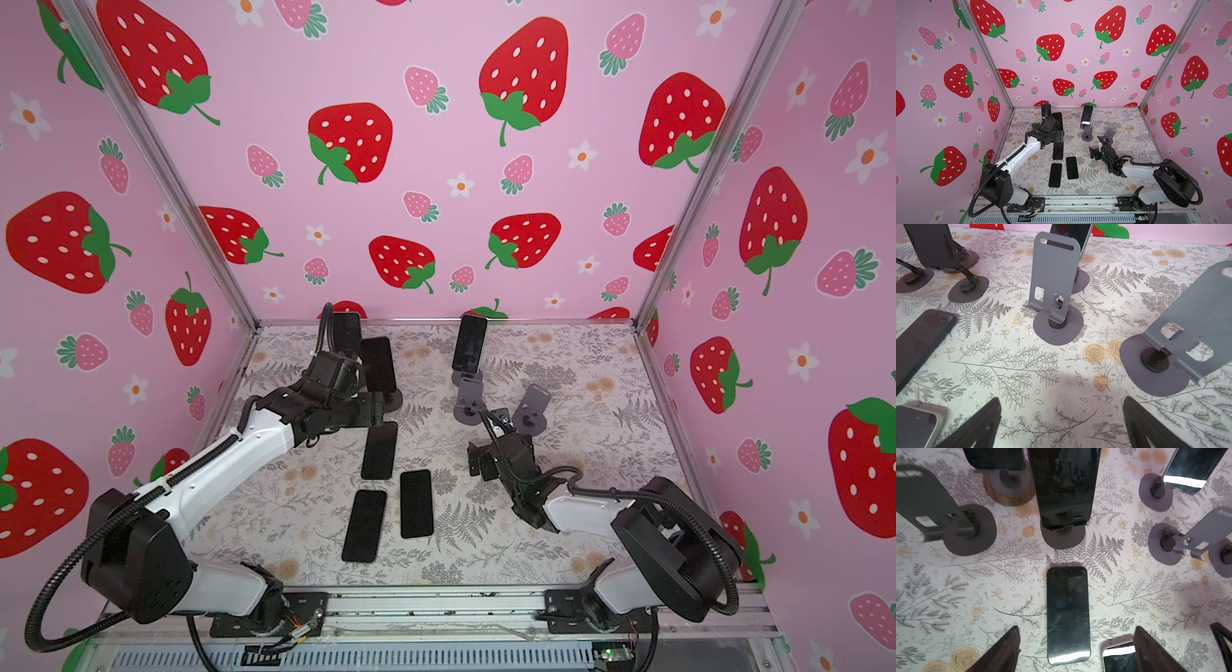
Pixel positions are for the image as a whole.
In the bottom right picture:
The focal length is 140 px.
[request] The dark phone at <1068, 617>: nearer than 0.33m to the end effector's fingertips? (Y/N)
[reply] Y
[request] left/right + up/down from the tool axis to the grey stand at <1164, 502>
(in meters)
[reply] Needs 0.198m right and 0.047m up to point at the grey stand at <1164, 502>.
[request] In the wrist view, how should the gripper be shifted to sit in line with the empty black stand at <928, 499>? (in meters)
[reply] Shift it 0.156m left and 0.071m up.
[request] the wood-based stand at <1011, 493> relative to the jaws, all three axes please
(in meters)
[reply] 0.115m left, 0.068m up and 0.205m forward from the fingertips.
[request] The black phone stand at <1063, 540>, relative to the gripper: left side or right side?
[reply] Left, I think.
[request] Range to the grey stand at <1164, 502>? (in meters)
[reply] Roughly 0.308m.
